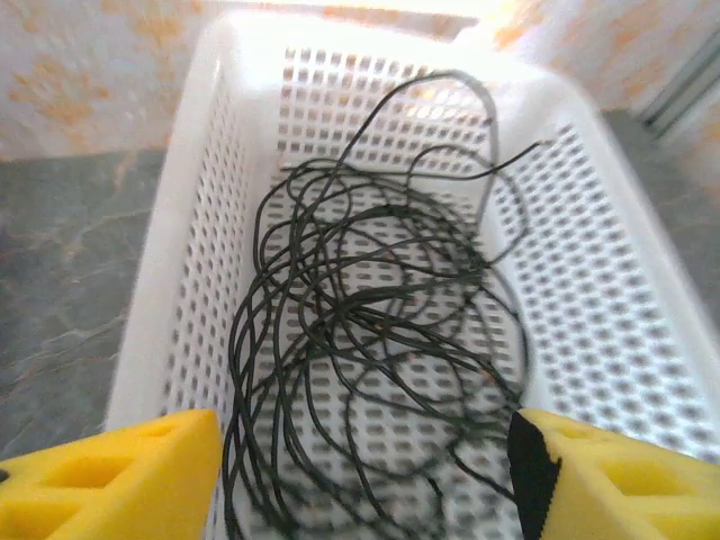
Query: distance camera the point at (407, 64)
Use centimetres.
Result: Around 30.8 centimetres
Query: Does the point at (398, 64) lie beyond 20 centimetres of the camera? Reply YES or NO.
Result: YES
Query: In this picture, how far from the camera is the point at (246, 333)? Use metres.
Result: Around 0.259 metres
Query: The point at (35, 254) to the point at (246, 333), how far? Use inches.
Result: Around 5.8 inches
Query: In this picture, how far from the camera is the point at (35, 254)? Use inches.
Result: Around 10.9 inches
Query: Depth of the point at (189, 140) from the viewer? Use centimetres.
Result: Around 21.8 centimetres
